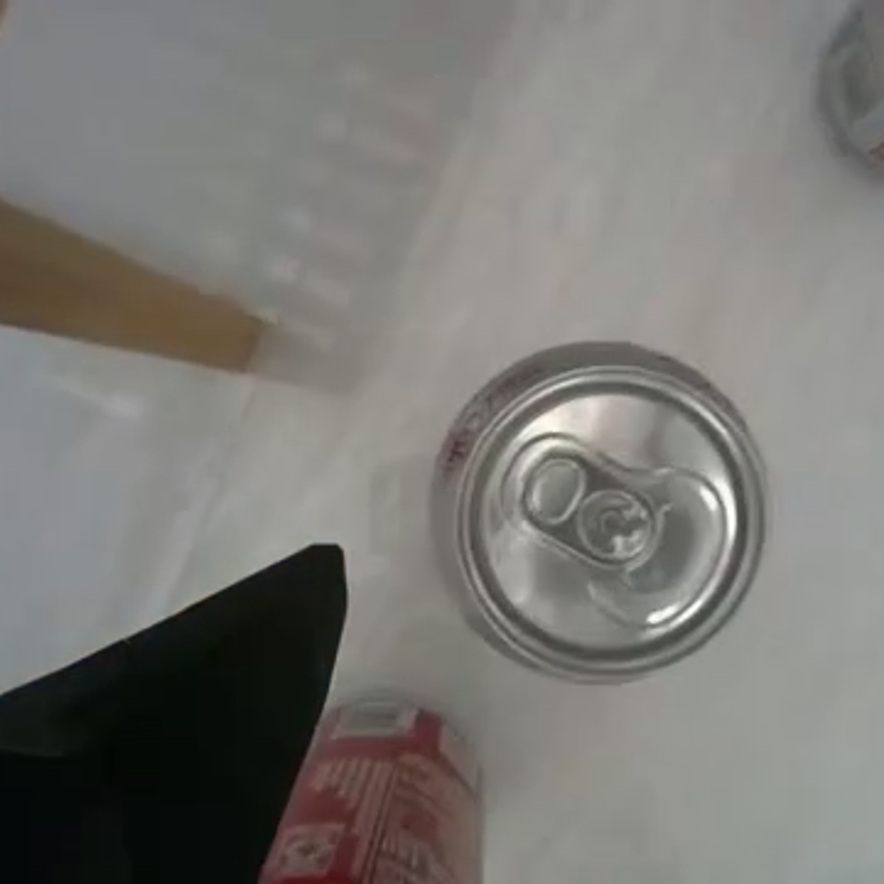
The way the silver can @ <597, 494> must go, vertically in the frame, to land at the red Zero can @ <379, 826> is down.
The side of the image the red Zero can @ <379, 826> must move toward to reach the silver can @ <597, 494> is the right.
